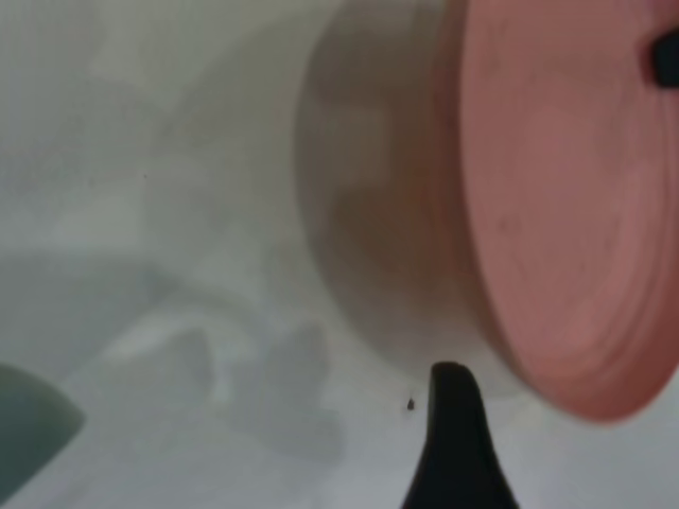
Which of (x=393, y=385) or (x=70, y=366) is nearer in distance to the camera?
(x=70, y=366)

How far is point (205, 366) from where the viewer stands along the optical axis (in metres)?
0.236

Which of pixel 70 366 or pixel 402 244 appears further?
pixel 402 244

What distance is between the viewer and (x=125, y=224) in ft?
0.744

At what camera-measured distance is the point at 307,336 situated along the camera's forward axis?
0.254 m

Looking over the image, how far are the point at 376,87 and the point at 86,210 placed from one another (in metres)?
0.127

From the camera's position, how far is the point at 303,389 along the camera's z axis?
0.252m

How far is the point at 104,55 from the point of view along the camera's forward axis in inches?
8.97

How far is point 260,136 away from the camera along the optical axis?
25.1 centimetres

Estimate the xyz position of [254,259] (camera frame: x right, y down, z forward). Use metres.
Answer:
(-0.035, -0.001, 0.247)

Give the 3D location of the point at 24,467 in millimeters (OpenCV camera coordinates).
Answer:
(-102, 65, 207)

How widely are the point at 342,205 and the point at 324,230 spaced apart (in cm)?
1.4

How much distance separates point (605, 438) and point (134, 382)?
22.7 cm

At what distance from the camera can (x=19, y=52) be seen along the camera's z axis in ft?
0.706

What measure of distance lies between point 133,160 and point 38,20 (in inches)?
2.12

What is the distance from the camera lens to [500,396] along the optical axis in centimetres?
29.5

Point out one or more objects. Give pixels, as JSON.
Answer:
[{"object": "plate", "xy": [561, 212]}]

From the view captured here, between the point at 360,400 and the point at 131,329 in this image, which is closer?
the point at 131,329
